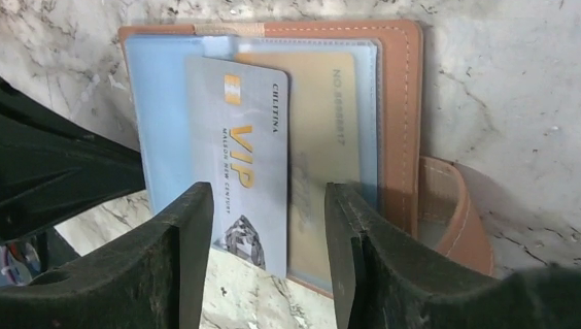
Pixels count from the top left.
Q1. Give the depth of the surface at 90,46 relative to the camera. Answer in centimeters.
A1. 25.8 cm

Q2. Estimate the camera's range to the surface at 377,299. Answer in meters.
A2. 0.081 m

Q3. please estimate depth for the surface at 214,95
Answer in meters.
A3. 0.181 m

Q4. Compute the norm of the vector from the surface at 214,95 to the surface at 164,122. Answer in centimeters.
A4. 3.9 cm

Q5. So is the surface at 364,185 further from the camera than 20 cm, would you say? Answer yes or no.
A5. no

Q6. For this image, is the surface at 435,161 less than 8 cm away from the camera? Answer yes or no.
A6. no

